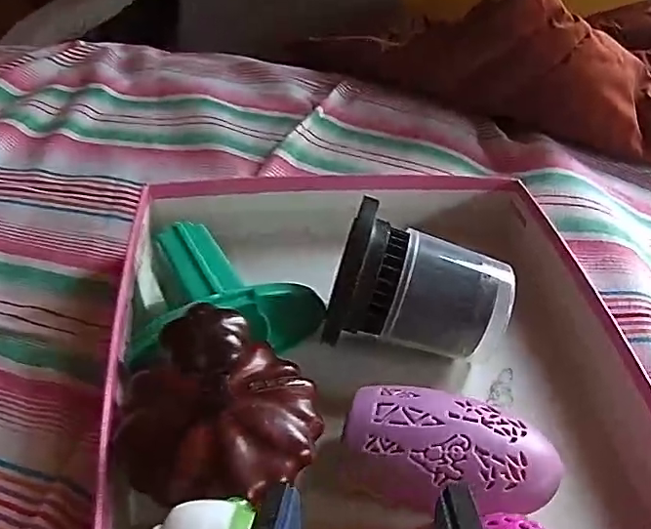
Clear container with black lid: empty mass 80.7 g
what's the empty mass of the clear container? 80.7 g
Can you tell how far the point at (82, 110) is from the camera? ~390mm.
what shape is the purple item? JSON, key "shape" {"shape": "elongated oval with rounded ends"}
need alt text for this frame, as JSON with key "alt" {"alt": "Open pink-rimmed box on a striped cloth, holding assorted small household items"}
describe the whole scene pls An open, shallow box with a pink rim sits on a striped cloth and holds several plastic-looking items, including a green one, a glossy dark brown one, a clear container with a black lid and a purple one with a cutout-style pattern. Dark gripper tips show at the bottom edge, and there's rust-brown fabric at the top right.
